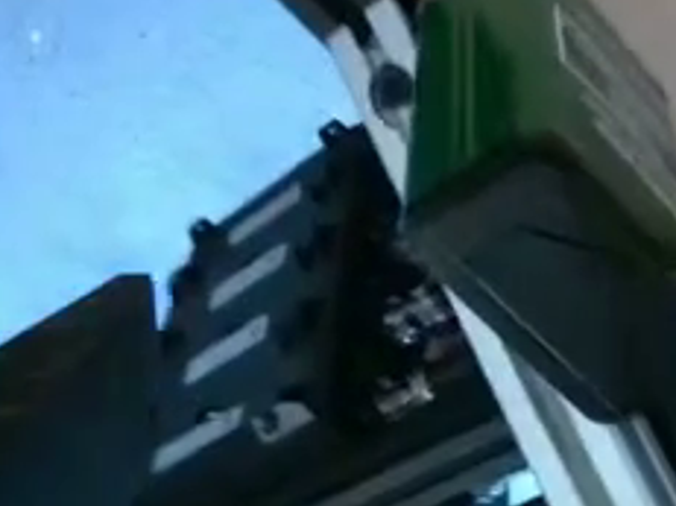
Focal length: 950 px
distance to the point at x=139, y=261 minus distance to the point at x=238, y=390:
96.7 centimetres
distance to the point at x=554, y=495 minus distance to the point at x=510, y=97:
2.9 centimetres
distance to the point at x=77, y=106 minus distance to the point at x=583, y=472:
95.9 centimetres
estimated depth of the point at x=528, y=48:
16.3 centimetres
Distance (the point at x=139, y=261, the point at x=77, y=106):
24.1 centimetres
